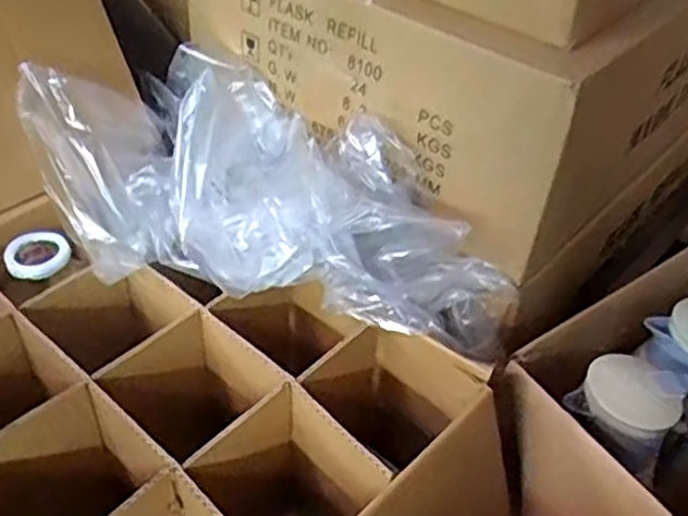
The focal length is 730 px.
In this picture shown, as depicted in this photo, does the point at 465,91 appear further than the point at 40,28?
No

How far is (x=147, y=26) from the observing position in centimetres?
83.9

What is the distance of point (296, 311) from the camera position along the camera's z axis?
2.451 ft

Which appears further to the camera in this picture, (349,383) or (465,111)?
(349,383)

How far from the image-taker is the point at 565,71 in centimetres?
58.7

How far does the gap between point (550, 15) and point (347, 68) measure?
0.640 feet

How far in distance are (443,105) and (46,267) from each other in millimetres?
388

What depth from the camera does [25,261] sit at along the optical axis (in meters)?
0.679

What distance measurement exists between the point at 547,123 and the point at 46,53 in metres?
0.504

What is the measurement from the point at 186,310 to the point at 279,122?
0.237 metres

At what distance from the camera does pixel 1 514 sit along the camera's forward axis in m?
0.627

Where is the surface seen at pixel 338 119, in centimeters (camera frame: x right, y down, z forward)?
(-0.6, -13.7, 72.7)

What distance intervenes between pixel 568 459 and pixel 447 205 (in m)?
0.250

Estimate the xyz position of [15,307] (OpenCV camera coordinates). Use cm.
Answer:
(-28.3, 4.3, 63.2)

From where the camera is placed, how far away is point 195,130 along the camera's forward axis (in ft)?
1.750

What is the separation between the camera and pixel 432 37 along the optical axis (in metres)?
0.604

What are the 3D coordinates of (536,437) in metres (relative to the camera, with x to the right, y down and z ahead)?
(0.171, 0.159, 0.652)

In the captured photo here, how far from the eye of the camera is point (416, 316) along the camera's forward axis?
2.044ft

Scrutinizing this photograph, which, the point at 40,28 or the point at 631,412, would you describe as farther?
the point at 40,28

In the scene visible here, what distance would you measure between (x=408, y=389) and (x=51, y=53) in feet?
1.621

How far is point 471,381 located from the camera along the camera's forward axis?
0.594 m
